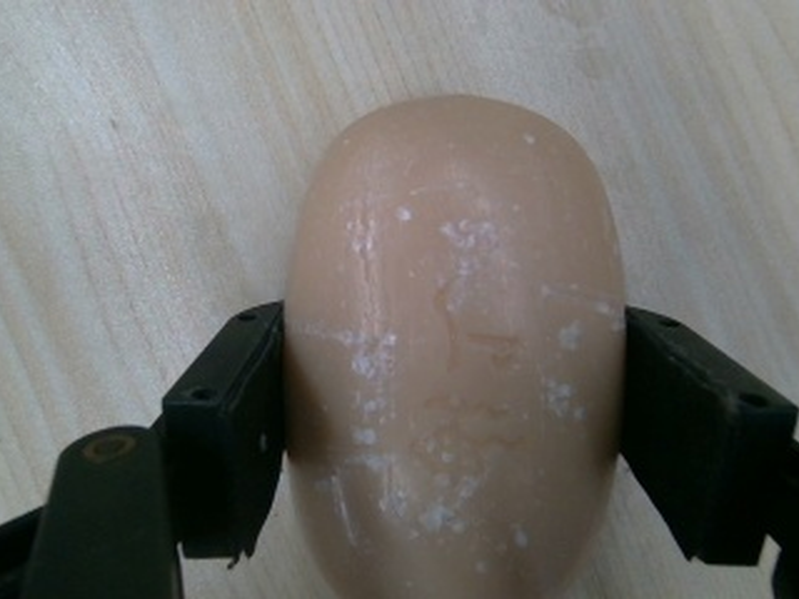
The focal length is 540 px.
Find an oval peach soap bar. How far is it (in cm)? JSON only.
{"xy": [453, 355], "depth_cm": 6.9}
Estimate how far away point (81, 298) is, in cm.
10.6
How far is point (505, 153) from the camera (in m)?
0.073
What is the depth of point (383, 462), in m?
0.070
